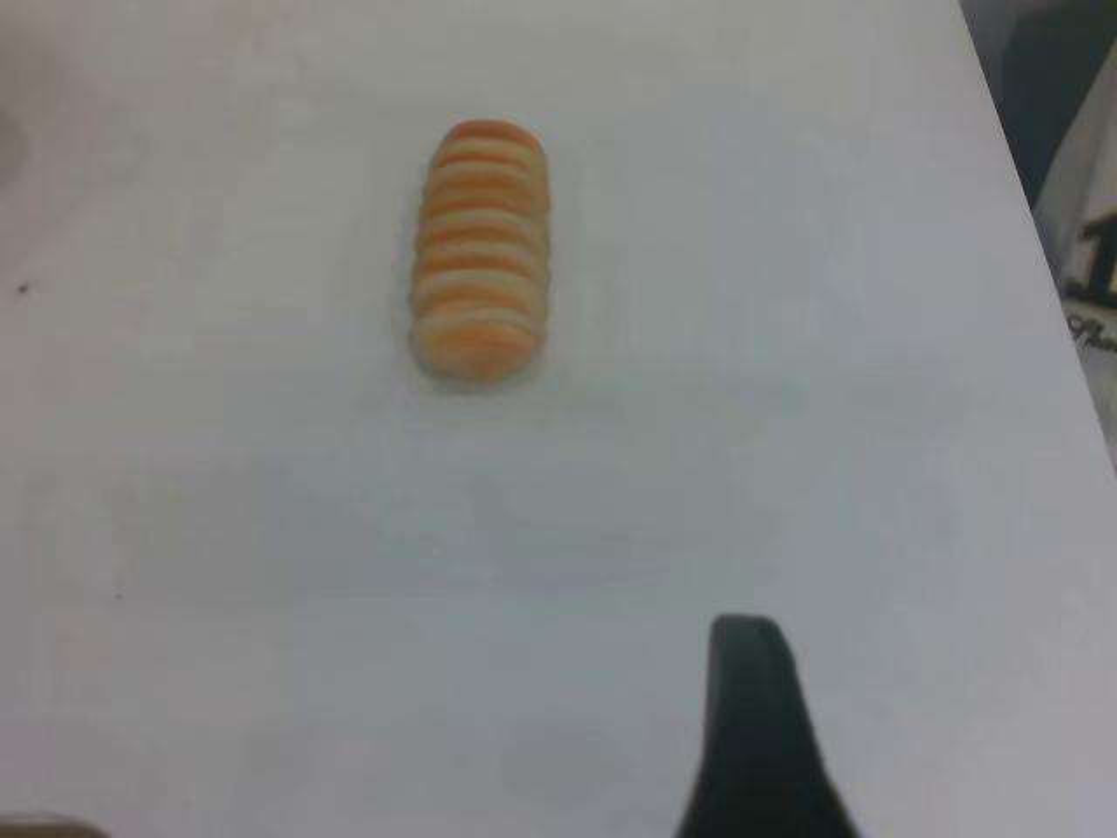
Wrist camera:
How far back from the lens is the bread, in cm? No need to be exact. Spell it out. Forty-eight centimetres
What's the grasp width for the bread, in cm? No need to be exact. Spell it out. Six centimetres
